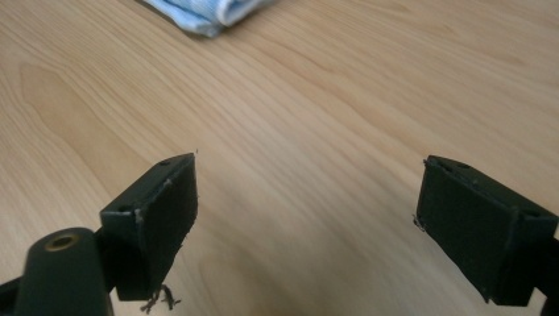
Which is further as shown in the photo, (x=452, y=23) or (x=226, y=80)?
(x=452, y=23)

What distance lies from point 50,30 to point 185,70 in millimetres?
107

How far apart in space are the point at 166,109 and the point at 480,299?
176 millimetres

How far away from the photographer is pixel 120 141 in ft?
0.496

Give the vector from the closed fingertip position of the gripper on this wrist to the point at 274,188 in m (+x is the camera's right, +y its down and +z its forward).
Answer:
(-0.011, 0.009, 0.027)

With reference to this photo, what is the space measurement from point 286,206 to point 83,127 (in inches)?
4.68

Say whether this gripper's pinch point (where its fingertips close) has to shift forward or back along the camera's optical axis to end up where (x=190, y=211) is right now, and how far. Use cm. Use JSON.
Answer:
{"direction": "back", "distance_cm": 2.1}

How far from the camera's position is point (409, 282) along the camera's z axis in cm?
11.9

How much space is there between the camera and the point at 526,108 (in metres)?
0.171

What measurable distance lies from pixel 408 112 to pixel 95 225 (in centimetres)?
17.2

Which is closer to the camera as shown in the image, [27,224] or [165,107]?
[27,224]

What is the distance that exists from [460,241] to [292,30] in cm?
17.3

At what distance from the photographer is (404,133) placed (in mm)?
159

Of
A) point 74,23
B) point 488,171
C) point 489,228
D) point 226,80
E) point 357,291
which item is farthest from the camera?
point 74,23

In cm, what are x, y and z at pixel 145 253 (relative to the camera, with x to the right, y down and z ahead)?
(-3.0, 2.2, 6.4)

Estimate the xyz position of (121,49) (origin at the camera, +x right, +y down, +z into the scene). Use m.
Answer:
(-0.104, -0.072, 0.189)

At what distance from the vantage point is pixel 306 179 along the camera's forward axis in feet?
0.468

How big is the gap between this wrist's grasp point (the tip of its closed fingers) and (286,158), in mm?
37

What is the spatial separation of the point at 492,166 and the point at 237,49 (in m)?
0.165

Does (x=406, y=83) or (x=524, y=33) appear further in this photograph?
(x=524, y=33)

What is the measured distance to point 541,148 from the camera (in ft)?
0.513

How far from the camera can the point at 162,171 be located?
81mm

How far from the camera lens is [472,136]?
0.522 feet

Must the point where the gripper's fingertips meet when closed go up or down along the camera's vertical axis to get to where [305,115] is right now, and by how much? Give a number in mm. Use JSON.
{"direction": "up", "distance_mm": 31}

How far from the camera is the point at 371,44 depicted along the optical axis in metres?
0.198

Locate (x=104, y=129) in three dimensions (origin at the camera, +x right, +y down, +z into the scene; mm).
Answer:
(-95, -15, 155)

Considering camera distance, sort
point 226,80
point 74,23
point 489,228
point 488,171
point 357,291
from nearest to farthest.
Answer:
point 489,228, point 357,291, point 488,171, point 226,80, point 74,23
